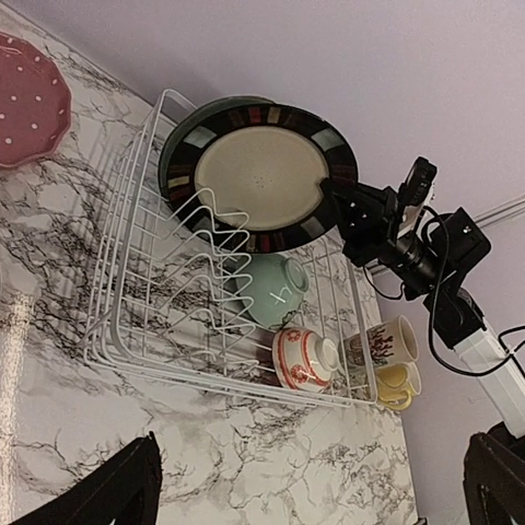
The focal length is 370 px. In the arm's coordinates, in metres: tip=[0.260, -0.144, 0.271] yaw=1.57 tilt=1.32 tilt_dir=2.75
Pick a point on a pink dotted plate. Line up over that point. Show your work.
Pink dotted plate: at (10, 109)
Going straight down, the gripper lands at: (33, 460)
Offset right in the picture ≈ -0.178 m
Offset up in the picture ≈ 0.293 m
Picture right, in the arm's axes = (cos(yaw), sin(yaw)) = (cos(1.57), sin(1.57)) = (0.001, 1.000)
Picture up, in the arm's axes = (-sin(yaw), cos(yaw)) = (-1.000, 0.001)
Move = offset right × picture right + offset up × picture up = -0.178 × (0.001, 1.000) + 0.293 × (-1.000, 0.001) = (-0.293, -0.178) m
New position = tip + move = (0.260, -0.144) + (-0.293, -0.178) = (-0.033, -0.322) m
Length of the move = √((-0.293)² + (-0.178)²) = 0.343 m
Lined up to begin with (within 0.02 m)? 0.343 ≥ 0.02, so no
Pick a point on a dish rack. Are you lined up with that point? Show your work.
Dish rack: at (167, 322)
Going straight down, the gripper lands at: (33, 460)
Offset right in the picture ≈ 0.105 m
Offset up in the picture ≈ 0.188 m
Picture right, in the arm's axes = (cos(yaw), sin(yaw)) = (cos(1.57), sin(1.57)) = (0.001, 1.000)
Picture up, in the arm's axes = (-sin(yaw), cos(yaw)) = (-1.000, 0.001)
Move = offset right × picture right + offset up × picture up = 0.105 × (0.001, 1.000) + 0.188 × (-1.000, 0.001) = (-0.188, 0.105) m
New position = tip + move = (0.260, -0.144) + (-0.188, 0.105) = (0.072, -0.039) m
Length of the move = √((-0.188)² + 0.105²) = 0.215 m
Lined up (within 0.02 m)? 0.215 ≥ 0.02, so no
